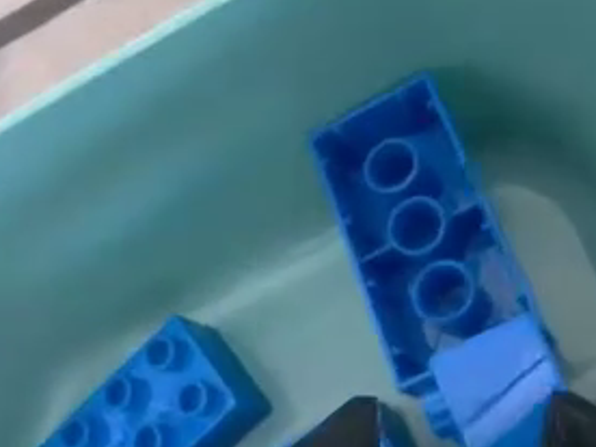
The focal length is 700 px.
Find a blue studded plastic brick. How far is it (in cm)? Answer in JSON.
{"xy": [152, 428], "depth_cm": 17.0}
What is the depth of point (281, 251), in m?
0.184
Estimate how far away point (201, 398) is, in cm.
16.7
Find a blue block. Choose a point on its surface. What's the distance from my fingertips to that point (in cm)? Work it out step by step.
Where the fingertips would meet: at (466, 437), depth: about 11.0 cm
Blue block: at (441, 277), depth: about 13.3 cm
Forward = object depth - fingertip depth = 13.3 - 11.0 = 2.3 cm
Right of the fingertips: about -0.3 cm
Down from the fingertips: about -2.6 cm
Total distance = sqrt(forward^2 + right^2 + down^2) = sqrt(2.3^2 + (-0.3)^2 + (-2.6)^2) = 3.5 cm
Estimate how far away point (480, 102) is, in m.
0.159
